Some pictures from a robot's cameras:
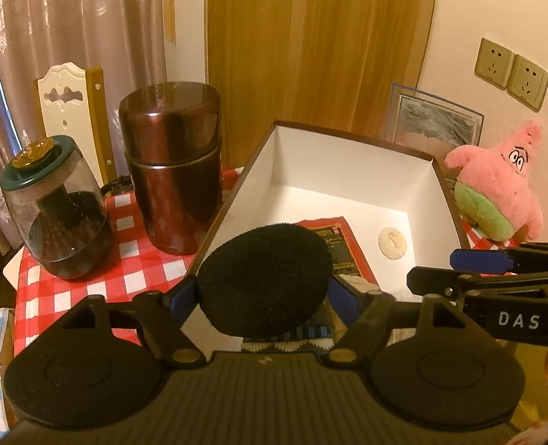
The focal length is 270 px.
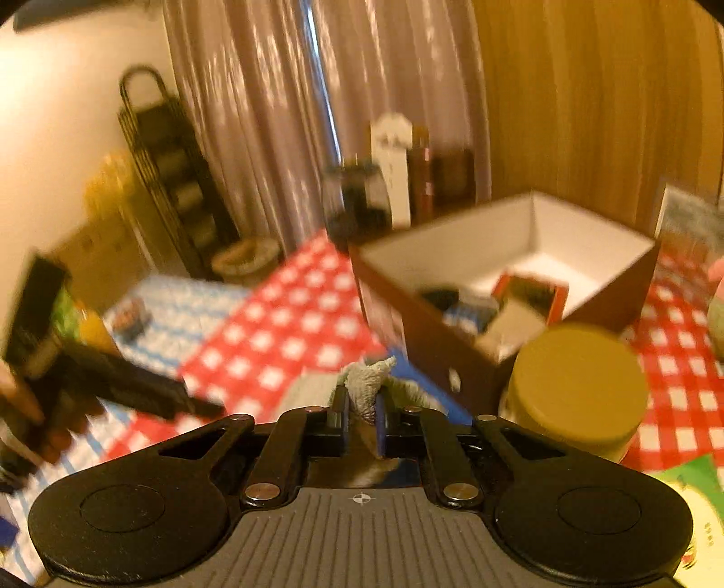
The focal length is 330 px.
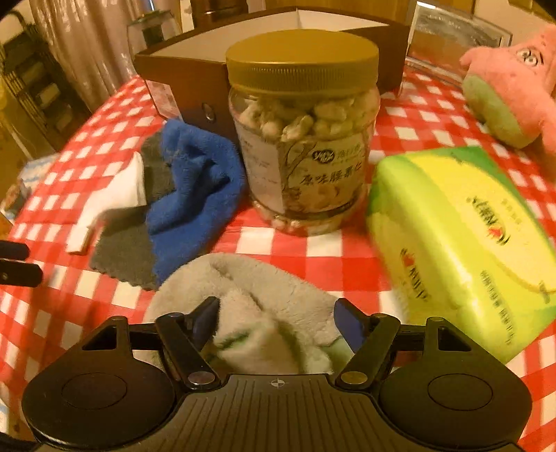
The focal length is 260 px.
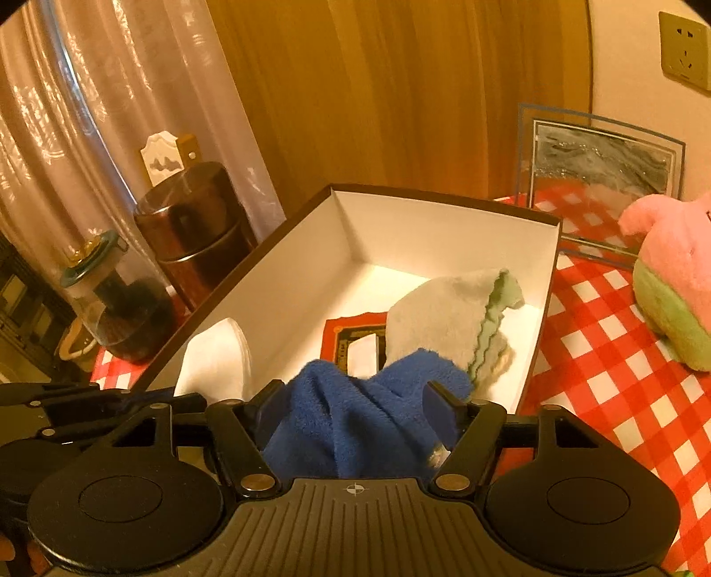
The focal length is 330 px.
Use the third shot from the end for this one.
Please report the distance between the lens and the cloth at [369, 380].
I'd estimate 13cm.
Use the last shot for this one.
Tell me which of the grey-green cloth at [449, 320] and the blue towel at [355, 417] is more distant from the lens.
That's the grey-green cloth.
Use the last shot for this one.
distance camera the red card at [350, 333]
It's 34cm away.
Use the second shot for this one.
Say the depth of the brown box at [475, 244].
Close to 47cm.
